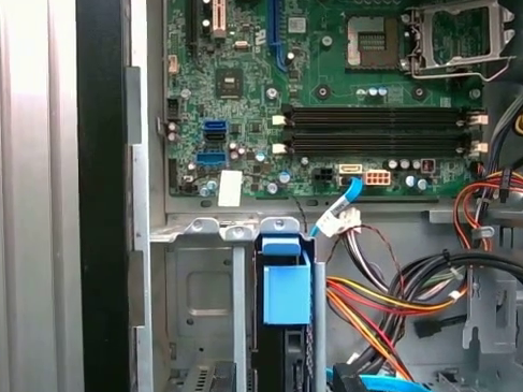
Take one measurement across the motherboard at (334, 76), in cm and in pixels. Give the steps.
Real size ≈ 24.3 cm
Endpoints: (166, 76), (488, 76)
Apparent size = 488 - 166 = 322 px
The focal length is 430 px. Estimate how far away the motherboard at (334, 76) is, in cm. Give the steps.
Distance from the camera = focal length * real size / apparent size = 430 * 24.3 / 322 = 32.5 cm
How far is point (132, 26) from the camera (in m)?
0.173
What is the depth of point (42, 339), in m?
0.349
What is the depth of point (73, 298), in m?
0.348
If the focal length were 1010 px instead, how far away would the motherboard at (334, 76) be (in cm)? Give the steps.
Distance from the camera = focal length * real size / apparent size = 1010 * 24.3 / 322 = 76.2 cm
